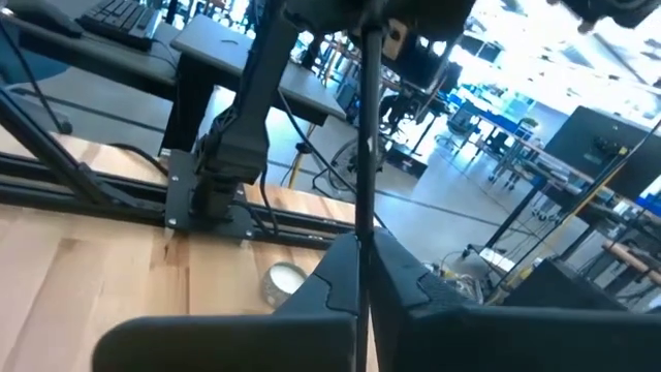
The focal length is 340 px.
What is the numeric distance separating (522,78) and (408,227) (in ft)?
10.107

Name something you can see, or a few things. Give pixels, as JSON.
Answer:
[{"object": "candle stick holder", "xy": [364, 134]}]

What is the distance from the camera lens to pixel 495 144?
4698 mm

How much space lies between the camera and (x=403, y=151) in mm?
4478

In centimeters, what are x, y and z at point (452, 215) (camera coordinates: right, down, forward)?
(144.9, 31.2, 388.3)

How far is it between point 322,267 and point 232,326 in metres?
0.044

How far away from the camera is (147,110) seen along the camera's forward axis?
242.2cm

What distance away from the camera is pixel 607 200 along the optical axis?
98.93 inches

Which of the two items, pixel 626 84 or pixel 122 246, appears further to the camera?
pixel 626 84

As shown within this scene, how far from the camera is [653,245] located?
7.951 feet

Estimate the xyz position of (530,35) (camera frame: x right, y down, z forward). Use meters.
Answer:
(2.689, -2.028, 4.413)

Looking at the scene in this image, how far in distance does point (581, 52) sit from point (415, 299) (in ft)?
18.409

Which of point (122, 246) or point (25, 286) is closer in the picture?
point (25, 286)

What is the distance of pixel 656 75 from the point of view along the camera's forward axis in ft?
12.984

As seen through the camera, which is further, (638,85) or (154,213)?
(638,85)

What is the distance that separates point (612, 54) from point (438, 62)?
217.65 inches

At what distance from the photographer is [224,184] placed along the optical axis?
459 mm

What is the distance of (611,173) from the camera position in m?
2.270
